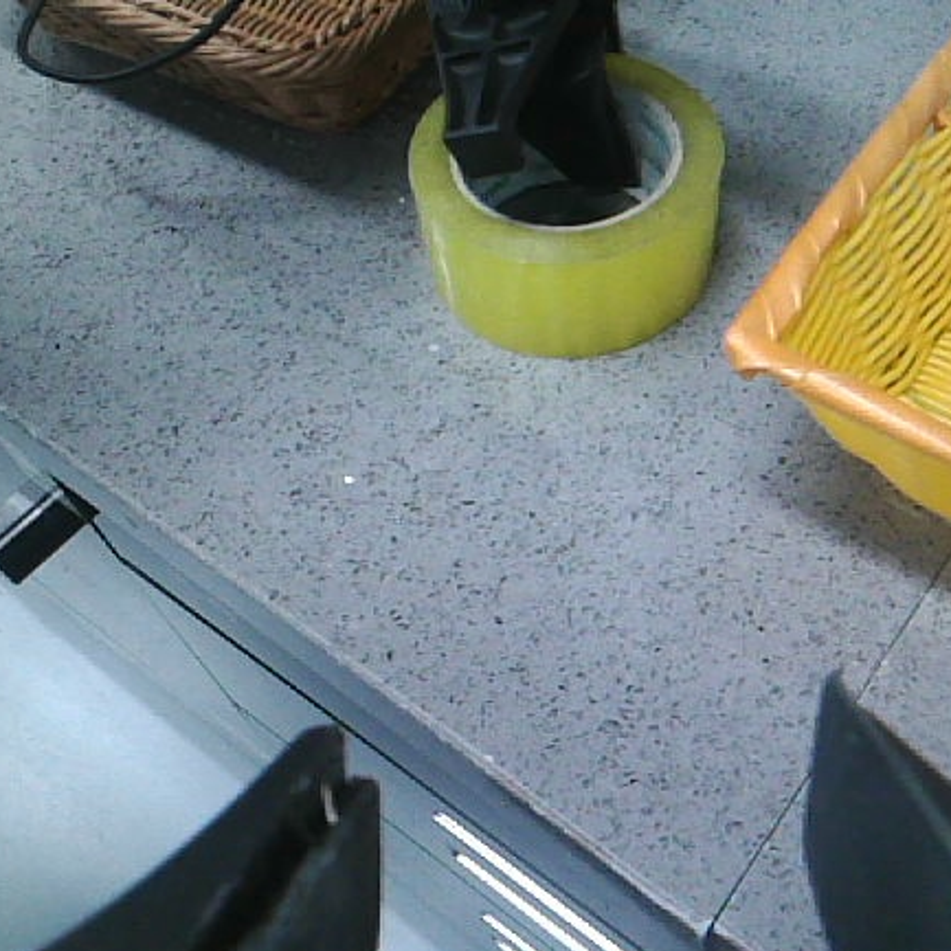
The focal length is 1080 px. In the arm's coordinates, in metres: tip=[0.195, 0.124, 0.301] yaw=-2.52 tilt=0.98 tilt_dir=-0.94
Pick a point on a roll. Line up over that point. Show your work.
Roll: at (567, 264)
Where the gripper would land: below the image
Error right in the image ≈ -0.004 m
Error up in the image ≈ 0.230 m
Image right, in the arm's axes = (cos(yaw), sin(yaw)) = (cos(-2.52), sin(-2.52)) = (-0.813, -0.582)
Image up, in the arm's axes = (-sin(yaw), cos(yaw)) = (0.582, -0.813)
Move = error right × image right + error up × image up = -0.004 × (-0.813, -0.582) + 0.230 × (0.582, -0.813) = (0.137, -0.185) m
New position = tip + move = (0.195, 0.124) + (0.137, -0.185) = (0.332, -0.061) m
Length of the move = √(0.137² + (-0.185)²) = 0.230 m
Lined up before moving (within 0.02 m)? 0.230 ≥ 0.02, so no
